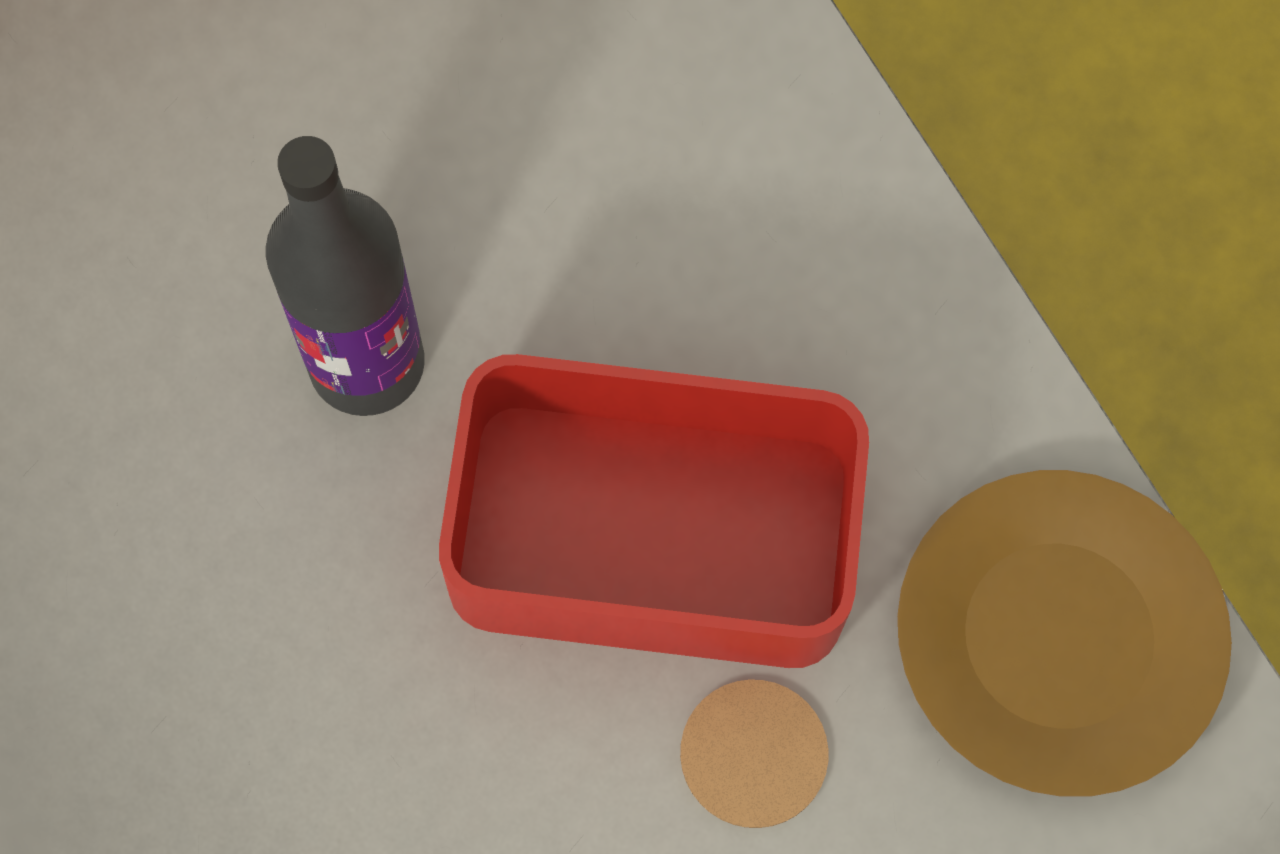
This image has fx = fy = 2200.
- What's the distance to the bin near (654,510) from the camera position?
- Maybe 1.40 m.
- Tell me how far it is between the bin near (654,510) and the plate near (1064,633).
- About 0.27 m, straight-line.
- Out of the point at (95,126) and the bottle near (343,286), which is closer in?
- The bottle near (343,286), by the look of it.
